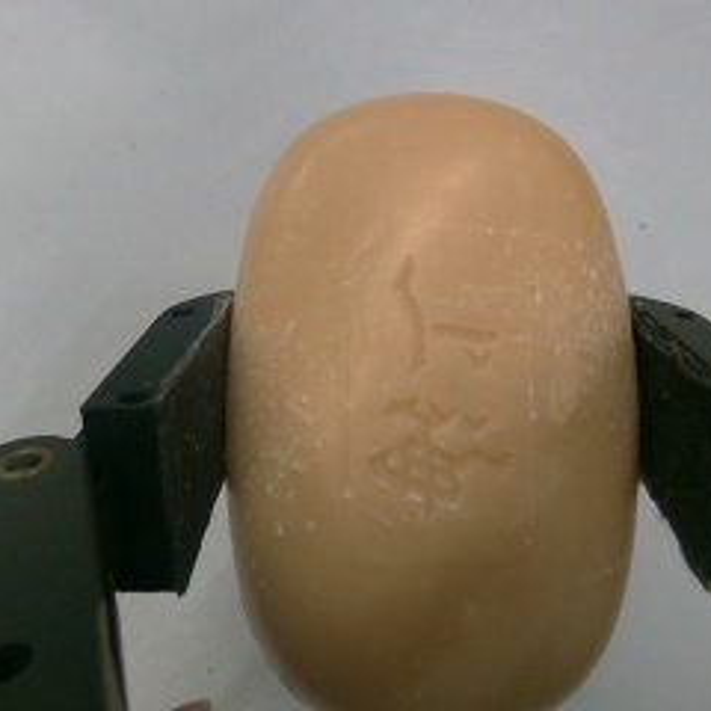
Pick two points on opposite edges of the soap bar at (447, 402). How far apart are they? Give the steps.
True size ≈ 5.6 cm
Endpoints: (229, 402), (635, 402)
Size in pixels = 635 - 229 = 406 px
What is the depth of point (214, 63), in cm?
19.1
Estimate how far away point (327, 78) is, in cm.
19.0
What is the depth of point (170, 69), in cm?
19.0
